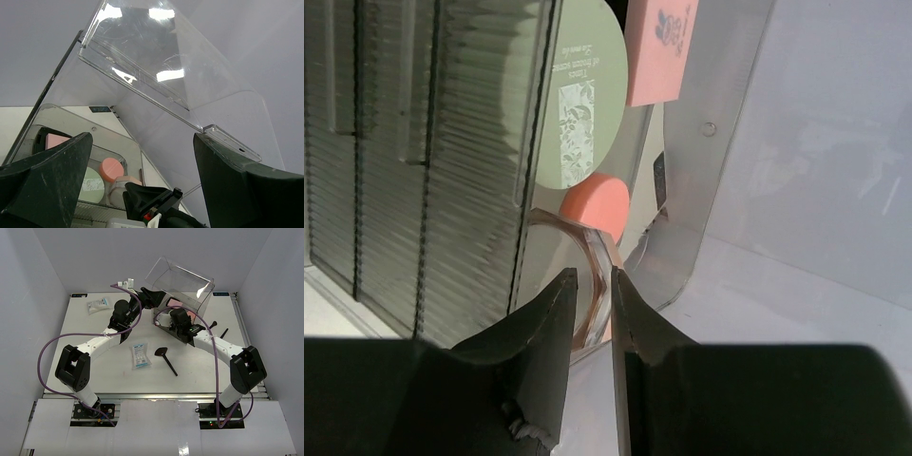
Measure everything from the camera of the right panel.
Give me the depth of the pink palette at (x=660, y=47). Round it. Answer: approximately 18 cm
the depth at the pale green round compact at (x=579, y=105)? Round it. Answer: approximately 15 cm
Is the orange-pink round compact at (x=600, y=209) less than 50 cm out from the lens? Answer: yes
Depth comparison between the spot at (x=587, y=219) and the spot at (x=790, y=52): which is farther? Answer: the spot at (x=790, y=52)
